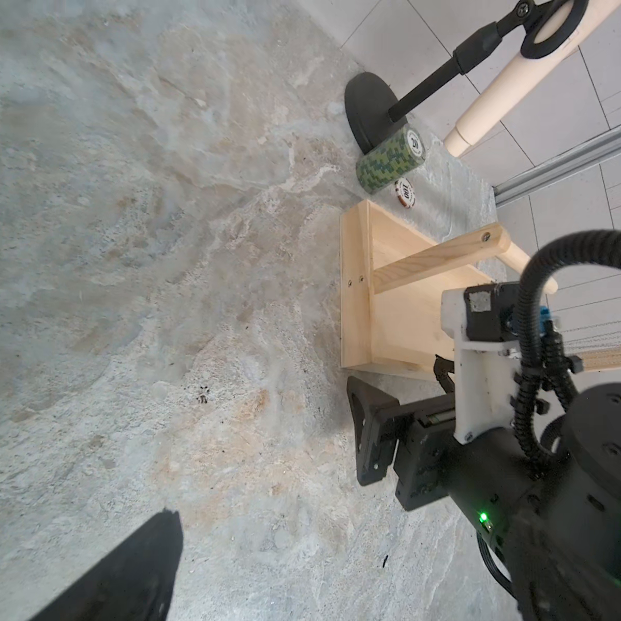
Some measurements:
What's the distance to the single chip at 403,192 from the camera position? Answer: The depth is 44.2 centimetres.
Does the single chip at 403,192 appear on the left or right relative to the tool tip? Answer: My answer: right.
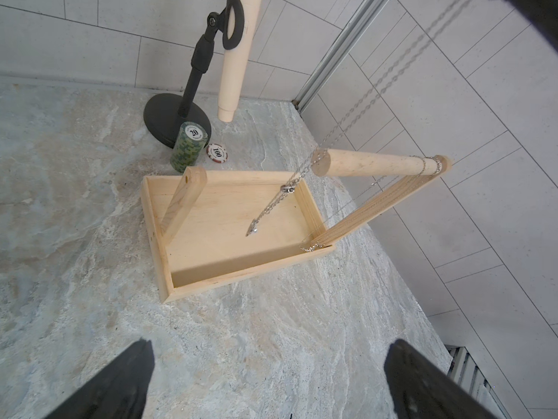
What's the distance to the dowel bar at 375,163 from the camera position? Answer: The depth is 19.9 centimetres.
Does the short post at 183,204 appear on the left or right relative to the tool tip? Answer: My answer: left.
